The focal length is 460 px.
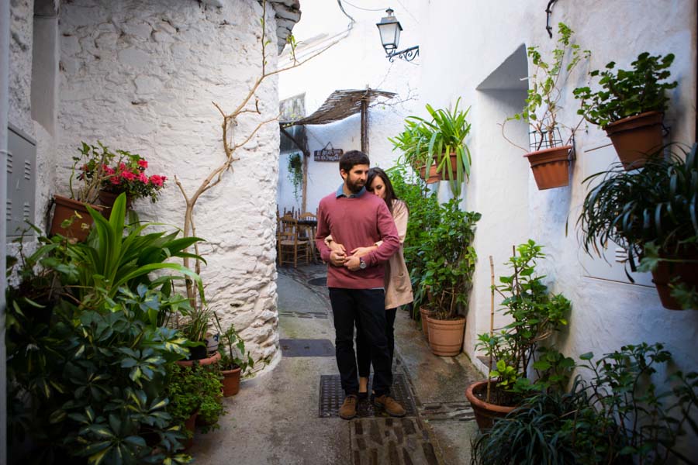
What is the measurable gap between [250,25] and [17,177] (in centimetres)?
218

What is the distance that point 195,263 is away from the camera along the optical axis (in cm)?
350

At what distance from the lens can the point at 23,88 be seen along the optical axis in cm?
236

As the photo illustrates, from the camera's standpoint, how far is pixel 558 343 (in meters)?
2.57

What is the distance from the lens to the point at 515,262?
2.67 m

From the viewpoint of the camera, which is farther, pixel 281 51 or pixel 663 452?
pixel 281 51

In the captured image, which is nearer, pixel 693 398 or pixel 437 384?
pixel 693 398

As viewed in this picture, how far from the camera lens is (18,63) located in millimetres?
2305

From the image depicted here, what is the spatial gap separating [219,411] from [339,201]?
1486 millimetres

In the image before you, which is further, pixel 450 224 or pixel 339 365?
pixel 450 224

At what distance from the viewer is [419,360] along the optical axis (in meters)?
4.13

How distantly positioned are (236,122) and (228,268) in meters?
1.15

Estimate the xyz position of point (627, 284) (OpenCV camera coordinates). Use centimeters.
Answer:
(119, 22, 198)

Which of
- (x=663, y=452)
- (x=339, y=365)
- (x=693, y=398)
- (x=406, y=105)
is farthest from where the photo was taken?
(x=406, y=105)

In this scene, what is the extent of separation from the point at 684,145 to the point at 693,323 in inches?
24.6

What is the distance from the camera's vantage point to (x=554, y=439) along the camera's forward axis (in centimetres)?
185

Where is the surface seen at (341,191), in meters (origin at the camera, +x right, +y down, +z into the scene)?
(-0.05, -0.27, 3.08)

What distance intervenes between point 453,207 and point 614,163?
7.76ft

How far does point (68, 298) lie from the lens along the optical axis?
2311 millimetres

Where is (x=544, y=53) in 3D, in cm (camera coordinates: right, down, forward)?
(116, -107, 276)

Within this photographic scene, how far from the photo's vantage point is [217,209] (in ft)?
11.8

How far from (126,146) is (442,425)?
2.92 metres

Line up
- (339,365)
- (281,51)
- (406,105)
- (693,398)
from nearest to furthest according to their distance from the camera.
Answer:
(693,398) → (339,365) → (281,51) → (406,105)
